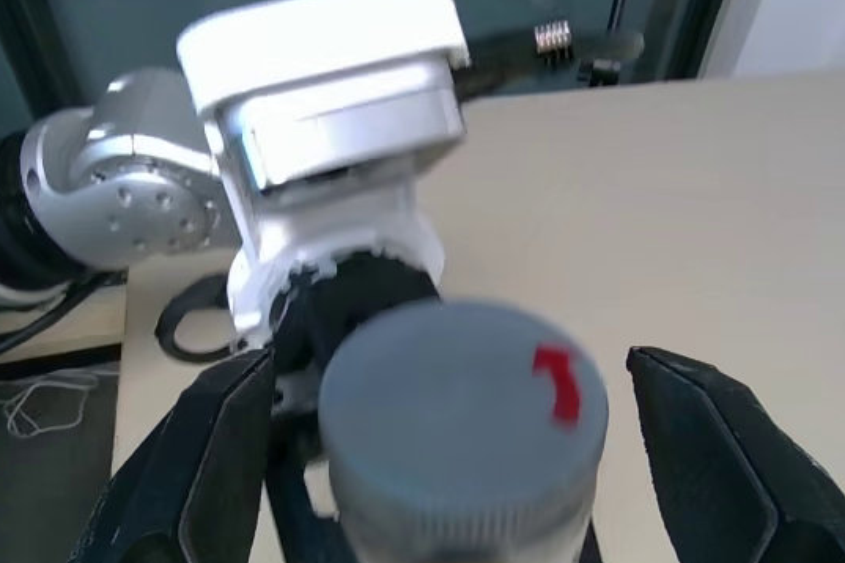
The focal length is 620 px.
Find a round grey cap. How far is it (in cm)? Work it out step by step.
Pixel: (463, 412)
Edges: (320, 427), (605, 427)
Size in pixels = 605 - 320 = 285 px
Actual size ≈ 4.8 cm
Depth = focal length · actual size / size in pixels = 620 · 4.8 / 285 = 10.4 cm
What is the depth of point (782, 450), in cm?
8.5
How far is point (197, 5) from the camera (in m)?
1.031
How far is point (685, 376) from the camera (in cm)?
10.3
